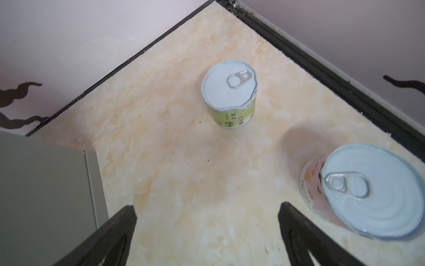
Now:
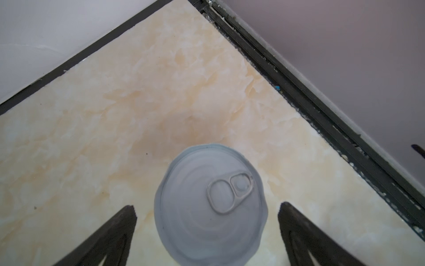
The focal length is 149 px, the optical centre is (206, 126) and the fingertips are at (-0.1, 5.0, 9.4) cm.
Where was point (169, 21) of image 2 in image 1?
[206, 17]
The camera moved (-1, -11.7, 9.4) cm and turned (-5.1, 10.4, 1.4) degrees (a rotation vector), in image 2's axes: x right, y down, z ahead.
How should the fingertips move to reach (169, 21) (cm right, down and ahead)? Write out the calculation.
Same point in image 1: (206, 17)
Lens distortion: small, but non-square pixels can throw off triangulation
Depth ≈ 22.2 cm
Right of the camera ≈ -5.4 cm
Down from the camera ≈ -14.5 cm
From the fingertips = (right, down, depth) - fingertips = (-5.4, -14.5, 22.2) - (-0.1, 5.0, 9.4) = (-5.3, -19.5, 12.8) cm
If I closed now, would that point be between the fingertips? no
